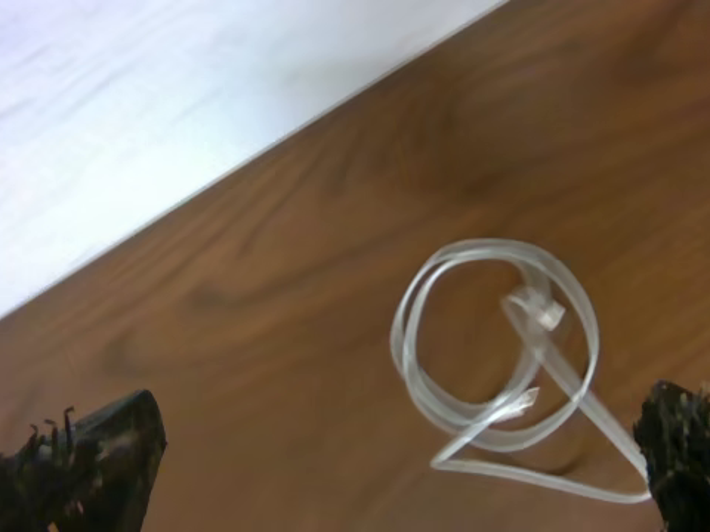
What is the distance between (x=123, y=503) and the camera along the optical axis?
89 mm

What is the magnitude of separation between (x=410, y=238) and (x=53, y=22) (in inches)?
8.23

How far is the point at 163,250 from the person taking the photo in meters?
0.35

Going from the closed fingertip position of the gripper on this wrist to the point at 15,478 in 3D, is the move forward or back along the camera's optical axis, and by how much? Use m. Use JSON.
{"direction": "back", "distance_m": 0.025}

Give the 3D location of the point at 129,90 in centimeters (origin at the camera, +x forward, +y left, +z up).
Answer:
(26.7, 12.1, 9.5)

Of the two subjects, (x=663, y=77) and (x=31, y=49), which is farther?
(x=663, y=77)

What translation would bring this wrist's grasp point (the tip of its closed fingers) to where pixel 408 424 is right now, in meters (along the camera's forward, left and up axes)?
(0.180, -0.025, -0.057)

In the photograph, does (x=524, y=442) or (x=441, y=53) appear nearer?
(x=524, y=442)

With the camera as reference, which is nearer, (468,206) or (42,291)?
(468,206)

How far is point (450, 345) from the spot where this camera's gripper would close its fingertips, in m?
0.19

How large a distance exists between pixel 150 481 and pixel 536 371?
8.56 inches

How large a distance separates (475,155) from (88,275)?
0.29m

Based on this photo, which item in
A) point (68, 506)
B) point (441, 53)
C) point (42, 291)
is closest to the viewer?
point (68, 506)

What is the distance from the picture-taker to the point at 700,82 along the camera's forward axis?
275mm

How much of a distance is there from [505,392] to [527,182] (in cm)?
12.8

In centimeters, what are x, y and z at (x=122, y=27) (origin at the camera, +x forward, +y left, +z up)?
(23.7, 11.1, 11.5)

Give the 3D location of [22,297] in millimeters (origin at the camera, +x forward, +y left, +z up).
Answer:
(370, 244, -23)

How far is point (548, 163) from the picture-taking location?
290 millimetres

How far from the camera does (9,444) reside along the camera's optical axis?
35.0cm

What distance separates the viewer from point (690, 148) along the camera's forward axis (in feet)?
0.88

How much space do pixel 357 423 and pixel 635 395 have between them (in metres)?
0.15

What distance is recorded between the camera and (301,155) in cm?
34.3

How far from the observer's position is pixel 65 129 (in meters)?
0.27

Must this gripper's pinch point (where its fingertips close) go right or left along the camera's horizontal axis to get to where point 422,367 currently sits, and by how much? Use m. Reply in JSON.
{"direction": "right", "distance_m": 0.033}

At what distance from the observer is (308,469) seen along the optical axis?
28.5cm

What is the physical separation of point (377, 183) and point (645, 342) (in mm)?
186

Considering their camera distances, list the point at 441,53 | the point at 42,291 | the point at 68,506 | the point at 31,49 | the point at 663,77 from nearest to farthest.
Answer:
the point at 68,506
the point at 31,49
the point at 663,77
the point at 441,53
the point at 42,291
